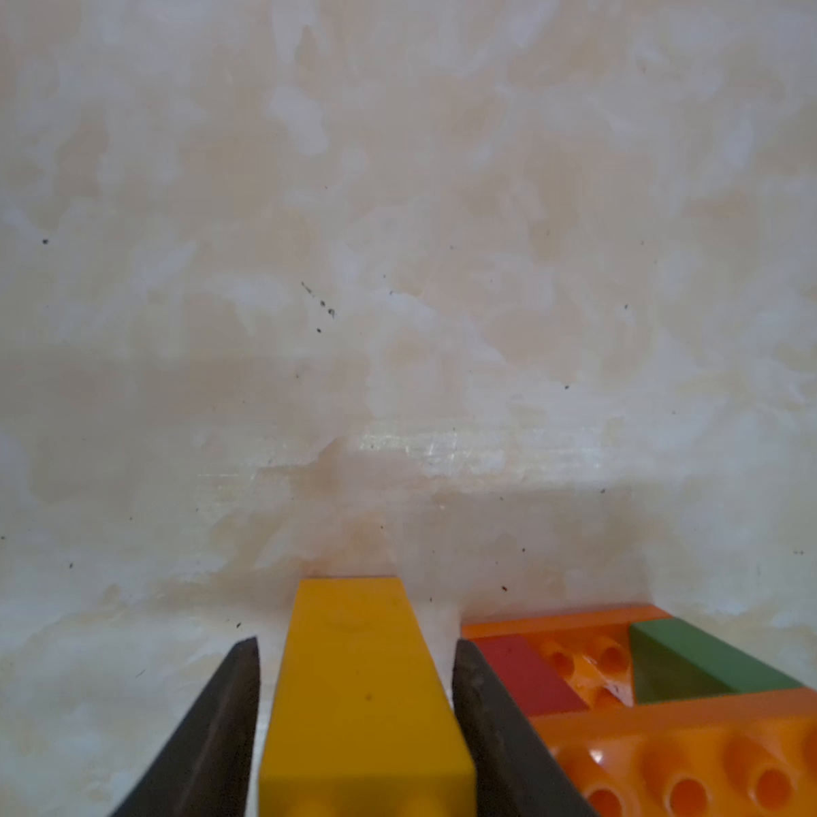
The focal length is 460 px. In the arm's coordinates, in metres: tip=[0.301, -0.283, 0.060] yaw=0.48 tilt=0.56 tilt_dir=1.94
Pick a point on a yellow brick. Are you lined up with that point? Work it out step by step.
Yellow brick: pixel (363, 693)
Spot straight below the gripper: (356, 658)
Gap right in the image ≈ 0.001 m
Gap up in the image ≈ 0.000 m
Image right, in the arm's axes = (cos(yaw), sin(yaw)) = (cos(0.48), sin(0.48)) = (0.887, 0.462)
Image up, in the arm's axes = (-sin(yaw), cos(yaw)) = (-0.462, 0.887)
Move = gap right × image right + gap up × image up = 0.001 × (0.887, 0.462) + 0.000 × (-0.462, 0.887) = (0.001, 0.000) m
New position = tip + move = (0.301, -0.283) + (0.001, 0.000) = (0.302, -0.283) m
Distance to move = √(0.001² + 0.000²) = 0.001 m
Lined up (within 0.02 m)? 0.001 < 0.02, so yes
